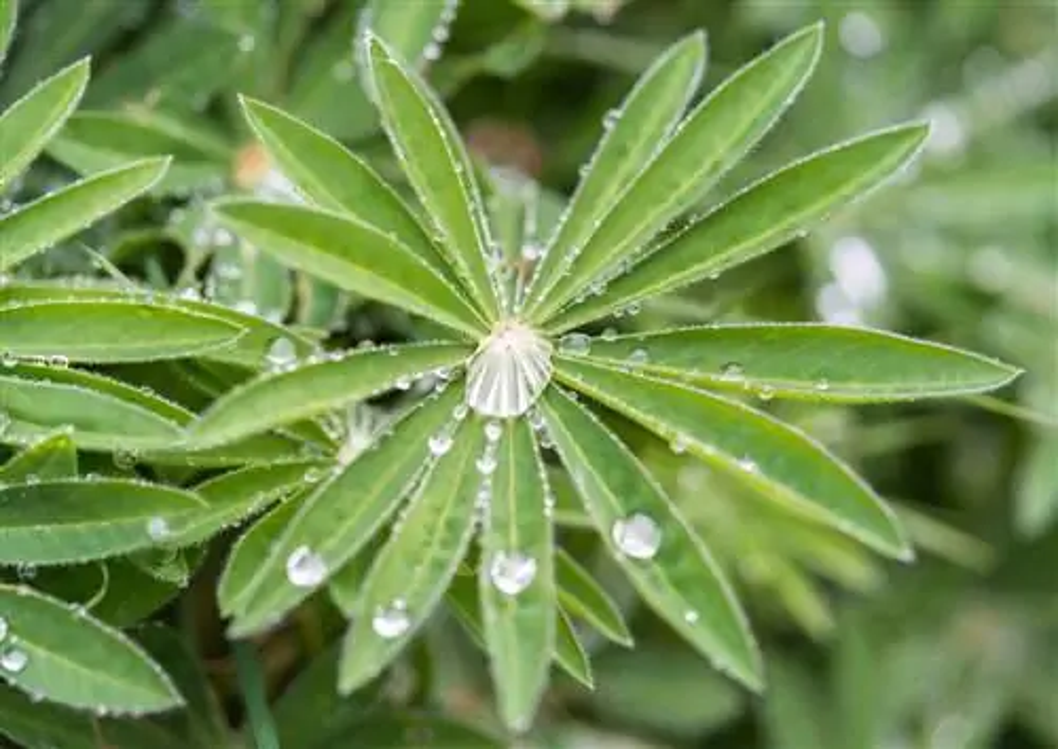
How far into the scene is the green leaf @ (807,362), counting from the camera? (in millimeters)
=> 228
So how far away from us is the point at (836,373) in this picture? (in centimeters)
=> 23
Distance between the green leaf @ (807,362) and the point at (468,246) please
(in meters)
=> 0.04
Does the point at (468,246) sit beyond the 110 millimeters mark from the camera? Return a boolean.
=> True
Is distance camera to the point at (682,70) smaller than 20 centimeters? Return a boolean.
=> False
